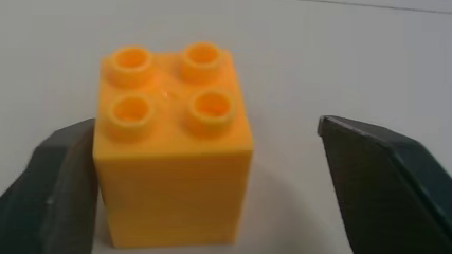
Can the hand, opened 0.6 inches, get around the yellow-orange cube?
[A] No [B] Yes
[A]
How long would the yellow-orange cube be if I held it up to a ruler?
[A] 8.6 inches [B] 1.9 inches [C] 4.0 inches
[B]
